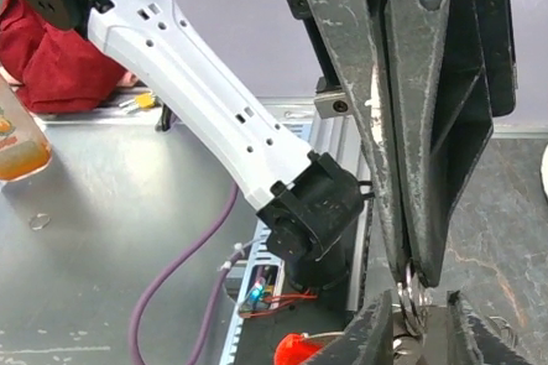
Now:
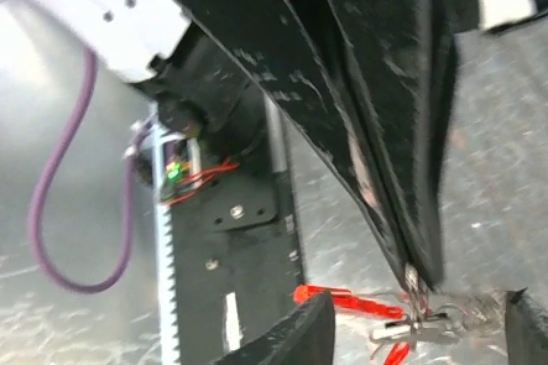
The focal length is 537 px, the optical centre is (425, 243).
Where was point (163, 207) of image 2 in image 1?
[239, 319]
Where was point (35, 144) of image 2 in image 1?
[150, 243]
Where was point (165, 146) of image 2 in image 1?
[255, 268]
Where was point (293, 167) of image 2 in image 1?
[365, 310]
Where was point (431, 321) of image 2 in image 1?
moved
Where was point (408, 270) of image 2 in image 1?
moved
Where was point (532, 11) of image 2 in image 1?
out of view
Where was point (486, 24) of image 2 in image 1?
out of view
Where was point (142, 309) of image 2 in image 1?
out of view
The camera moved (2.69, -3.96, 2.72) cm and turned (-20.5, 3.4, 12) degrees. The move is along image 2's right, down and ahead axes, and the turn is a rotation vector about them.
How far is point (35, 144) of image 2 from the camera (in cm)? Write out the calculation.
Match in image 1: (150, 243)
Lens distortion: small
Without the rotation = (150, 243) rotated by (20.5, -3.4, -12) degrees = (80, 108)
Parallax in x = 80 - 35 = 45 px
Pixels from centre = 80 - 425 = -345 px
Depth = (focal length × move right - pixels from centre × move ahead) / parallax = (537 × 2.69 - (-345) × 2.72) / 45 = (1444.53 - (-938.4)) / 45 = 2382.93 / 45 = 53.0 cm
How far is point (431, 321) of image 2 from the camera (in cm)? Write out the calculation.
Match in image 1: it moved, so can't triangulate
Depth ≈ 18.6 cm
